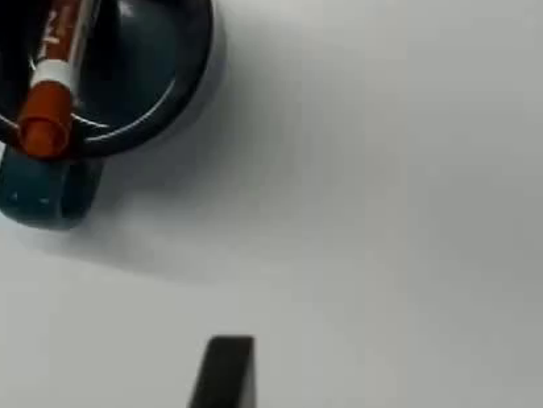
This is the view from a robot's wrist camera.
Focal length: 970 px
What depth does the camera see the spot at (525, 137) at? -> around 442 millimetres
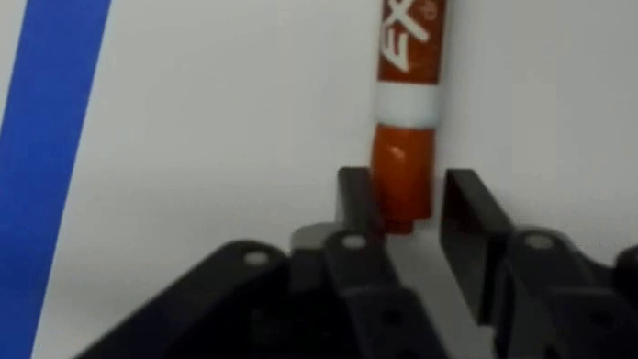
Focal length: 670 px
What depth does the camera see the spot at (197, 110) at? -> around 186 millimetres
